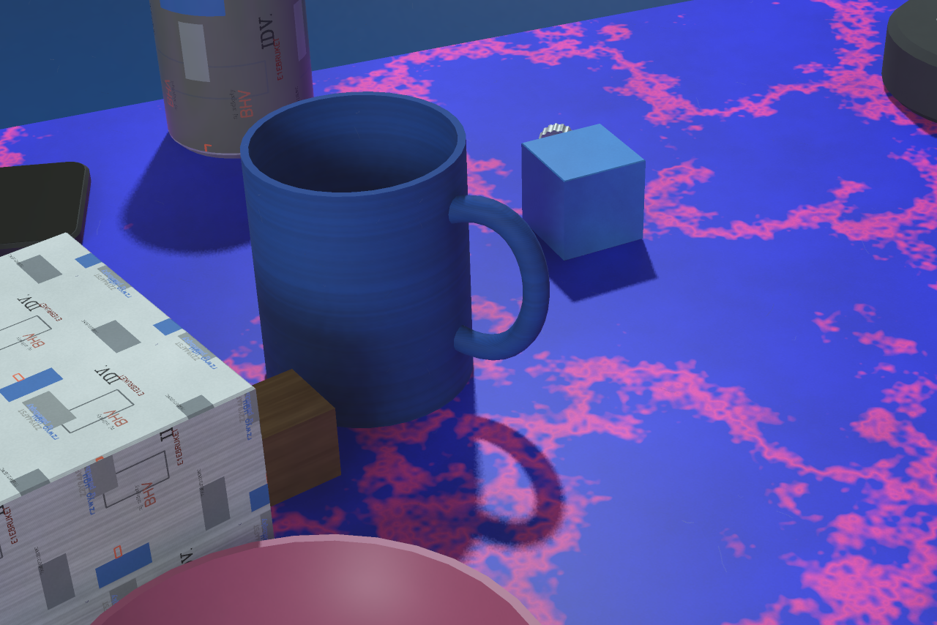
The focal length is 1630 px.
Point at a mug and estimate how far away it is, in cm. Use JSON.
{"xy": [375, 254], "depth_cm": 57.3}
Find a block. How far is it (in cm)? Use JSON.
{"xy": [296, 435], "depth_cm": 56.9}
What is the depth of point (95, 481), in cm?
47.5
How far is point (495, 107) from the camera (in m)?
0.836
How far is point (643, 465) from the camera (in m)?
0.591
